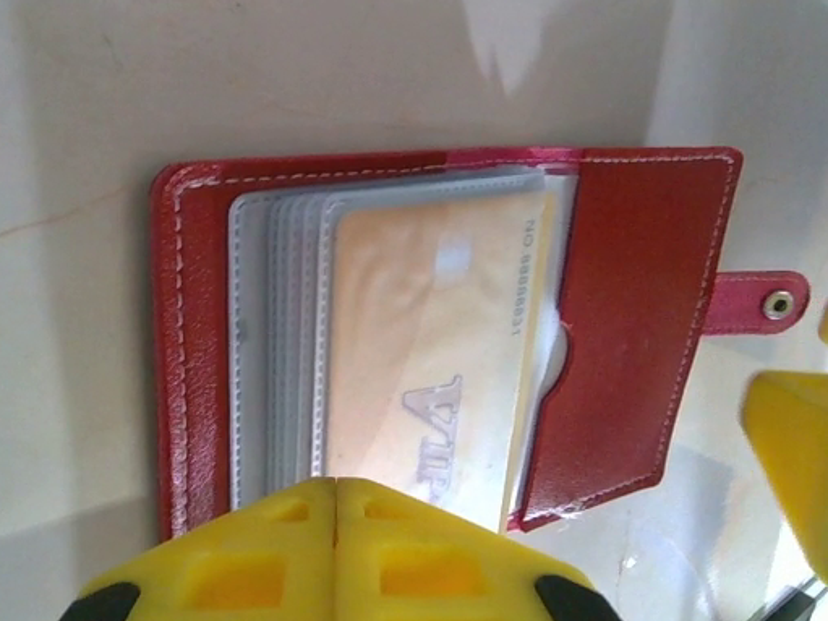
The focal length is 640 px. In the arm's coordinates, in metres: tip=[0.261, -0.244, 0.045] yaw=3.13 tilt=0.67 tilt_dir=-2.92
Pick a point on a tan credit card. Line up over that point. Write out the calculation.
Tan credit card: at (435, 295)
Going straight down, the gripper lands at: (259, 446)
Offset right in the picture: about 0.036 m
Offset up in the picture: about 0.022 m
Picture right, in the arm's axes = (cos(yaw), sin(yaw)) = (cos(3.13), sin(3.13)) = (-1.000, 0.012)
Picture up, in the arm's axes = (-sin(yaw), cos(yaw)) = (-0.012, -1.000)
Move = offset right * picture right + offset up * picture up = 0.036 * (-1.000, 0.012) + 0.022 * (-0.012, -1.000) = (-0.036, -0.022) m
New position = tip + move = (0.261, -0.244) + (-0.036, -0.022) = (0.225, -0.266) m
Length of the move = sqrt((-0.036)^2 + (-0.022)^2) = 0.042 m
Lined up before the move (within 0.02 m)? 0.042 >= 0.02, so no
